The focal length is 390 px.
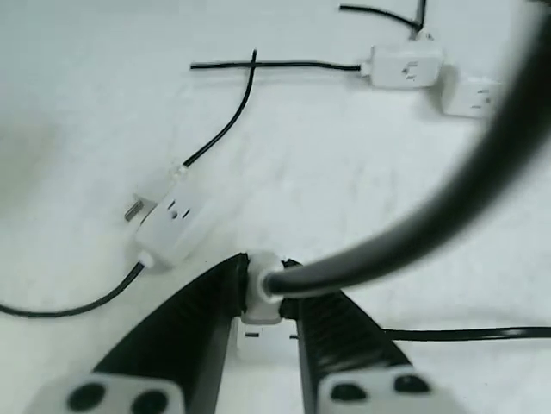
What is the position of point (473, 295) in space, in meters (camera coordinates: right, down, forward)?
(0.109, 0.050, 0.211)

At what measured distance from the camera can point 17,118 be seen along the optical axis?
0.320 metres

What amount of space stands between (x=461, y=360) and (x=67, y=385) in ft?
0.608

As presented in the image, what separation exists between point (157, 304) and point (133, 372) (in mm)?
151

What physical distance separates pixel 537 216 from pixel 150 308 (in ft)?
0.763

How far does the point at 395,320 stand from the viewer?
208 millimetres

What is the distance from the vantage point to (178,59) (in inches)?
13.50

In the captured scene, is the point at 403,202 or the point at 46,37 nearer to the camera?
the point at 403,202

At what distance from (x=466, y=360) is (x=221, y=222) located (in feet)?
0.505

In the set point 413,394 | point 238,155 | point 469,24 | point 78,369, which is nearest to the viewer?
point 413,394

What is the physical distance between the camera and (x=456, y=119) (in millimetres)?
277

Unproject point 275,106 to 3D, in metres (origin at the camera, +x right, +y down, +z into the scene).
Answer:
(0.004, -0.073, 0.301)

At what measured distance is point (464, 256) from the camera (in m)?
0.223

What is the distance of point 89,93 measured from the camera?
12.93 inches

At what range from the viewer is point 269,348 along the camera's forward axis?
0.206 meters

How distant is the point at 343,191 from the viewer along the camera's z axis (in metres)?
0.254

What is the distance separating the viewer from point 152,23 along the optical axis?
375 mm

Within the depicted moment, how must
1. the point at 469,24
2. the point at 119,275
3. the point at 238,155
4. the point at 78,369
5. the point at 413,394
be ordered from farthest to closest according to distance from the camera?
the point at 469,24 > the point at 238,155 > the point at 119,275 > the point at 78,369 > the point at 413,394

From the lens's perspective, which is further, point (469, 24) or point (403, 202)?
point (469, 24)

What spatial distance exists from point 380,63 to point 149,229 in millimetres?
197

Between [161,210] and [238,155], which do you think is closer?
[161,210]

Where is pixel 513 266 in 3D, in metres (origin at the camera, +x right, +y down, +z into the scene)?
(0.134, 0.036, 0.218)

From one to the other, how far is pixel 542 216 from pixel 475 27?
0.601 ft
